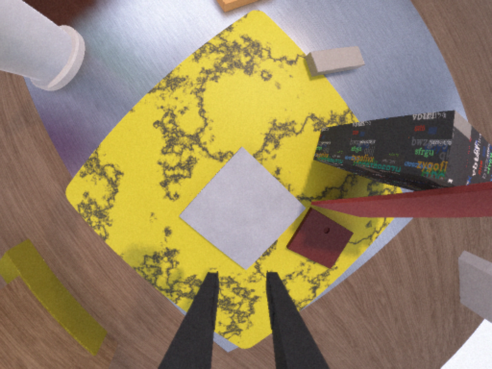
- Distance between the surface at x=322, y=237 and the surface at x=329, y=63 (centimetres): 21.9 cm
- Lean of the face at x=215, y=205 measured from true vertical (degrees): 90 degrees
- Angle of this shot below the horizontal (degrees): 79 degrees
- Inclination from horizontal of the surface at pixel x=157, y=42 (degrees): 0 degrees
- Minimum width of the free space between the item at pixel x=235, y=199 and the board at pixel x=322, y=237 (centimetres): 0.9 cm
